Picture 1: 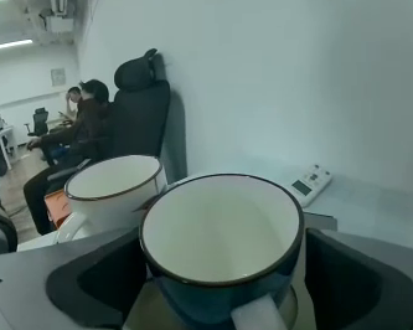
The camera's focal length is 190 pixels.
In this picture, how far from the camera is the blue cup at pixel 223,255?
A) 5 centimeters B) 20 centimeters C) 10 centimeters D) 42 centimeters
C)
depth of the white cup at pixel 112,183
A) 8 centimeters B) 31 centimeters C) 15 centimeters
C)
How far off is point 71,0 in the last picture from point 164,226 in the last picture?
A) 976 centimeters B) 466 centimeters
B)
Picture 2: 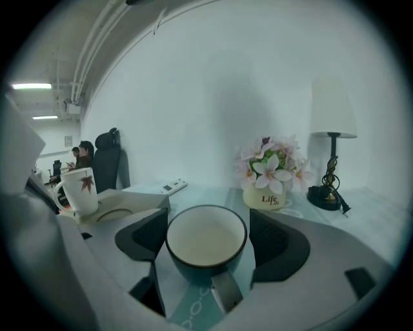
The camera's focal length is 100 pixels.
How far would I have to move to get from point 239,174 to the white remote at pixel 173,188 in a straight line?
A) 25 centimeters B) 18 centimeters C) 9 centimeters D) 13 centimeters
A)
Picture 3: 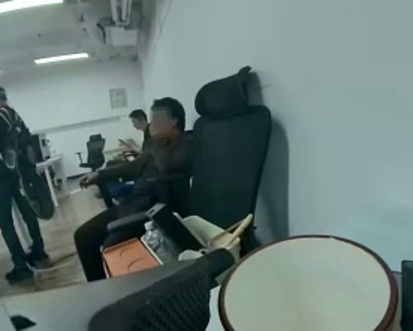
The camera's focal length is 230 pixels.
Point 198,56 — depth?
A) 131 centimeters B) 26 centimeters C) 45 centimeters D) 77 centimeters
A)
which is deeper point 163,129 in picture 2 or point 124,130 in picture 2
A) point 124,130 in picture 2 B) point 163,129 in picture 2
A)
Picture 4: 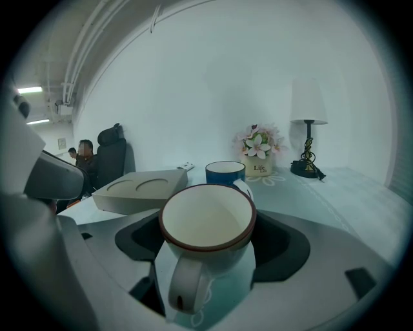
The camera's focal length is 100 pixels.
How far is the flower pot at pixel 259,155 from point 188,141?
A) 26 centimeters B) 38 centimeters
B)
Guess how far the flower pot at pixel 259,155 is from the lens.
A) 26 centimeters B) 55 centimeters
A)
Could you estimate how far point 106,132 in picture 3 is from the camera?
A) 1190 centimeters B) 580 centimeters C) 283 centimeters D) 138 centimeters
B)
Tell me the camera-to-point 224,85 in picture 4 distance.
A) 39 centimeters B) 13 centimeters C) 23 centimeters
A)
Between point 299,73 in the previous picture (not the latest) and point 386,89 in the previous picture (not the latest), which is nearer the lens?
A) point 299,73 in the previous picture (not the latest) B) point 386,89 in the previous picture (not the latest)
B)
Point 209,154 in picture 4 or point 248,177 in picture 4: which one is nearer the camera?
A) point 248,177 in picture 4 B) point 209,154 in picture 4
A)
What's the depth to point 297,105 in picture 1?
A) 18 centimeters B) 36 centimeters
B)
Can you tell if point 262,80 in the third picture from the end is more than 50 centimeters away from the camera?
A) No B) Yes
A)
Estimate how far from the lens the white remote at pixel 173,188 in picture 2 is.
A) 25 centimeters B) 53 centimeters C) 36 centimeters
C)
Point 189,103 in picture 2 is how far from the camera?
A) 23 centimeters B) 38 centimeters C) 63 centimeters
B)
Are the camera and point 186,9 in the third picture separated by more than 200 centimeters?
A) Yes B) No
B)
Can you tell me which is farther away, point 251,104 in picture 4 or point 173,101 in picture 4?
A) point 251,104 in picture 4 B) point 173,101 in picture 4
B)
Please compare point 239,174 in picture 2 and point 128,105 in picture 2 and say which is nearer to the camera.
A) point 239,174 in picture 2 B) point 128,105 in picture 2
A)
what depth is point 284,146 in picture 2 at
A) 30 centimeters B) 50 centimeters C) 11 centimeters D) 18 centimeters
D)
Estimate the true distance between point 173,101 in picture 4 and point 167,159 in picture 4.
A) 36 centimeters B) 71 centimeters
A)
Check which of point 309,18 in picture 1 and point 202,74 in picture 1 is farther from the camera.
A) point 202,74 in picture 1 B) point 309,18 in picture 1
A)
